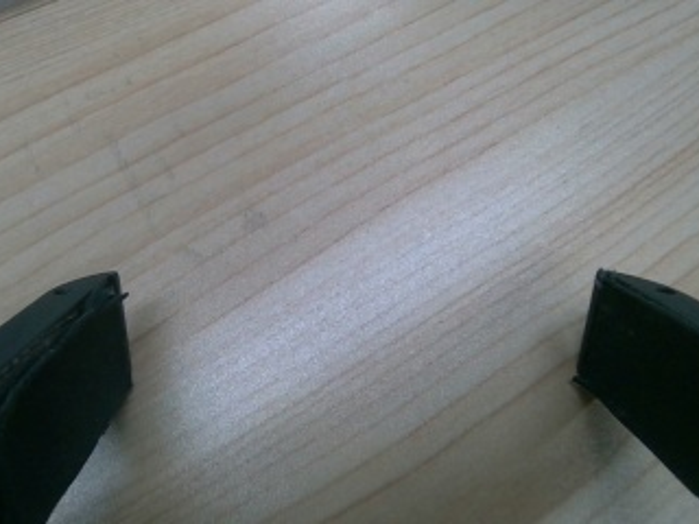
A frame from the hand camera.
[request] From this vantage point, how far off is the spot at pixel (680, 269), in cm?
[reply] about 11.2 cm
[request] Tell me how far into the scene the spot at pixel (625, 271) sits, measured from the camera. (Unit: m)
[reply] about 0.111 m
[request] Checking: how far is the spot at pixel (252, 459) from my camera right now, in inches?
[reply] about 3.6 in
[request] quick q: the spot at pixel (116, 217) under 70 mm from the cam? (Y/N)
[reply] N
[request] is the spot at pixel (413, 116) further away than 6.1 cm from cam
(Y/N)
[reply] Y
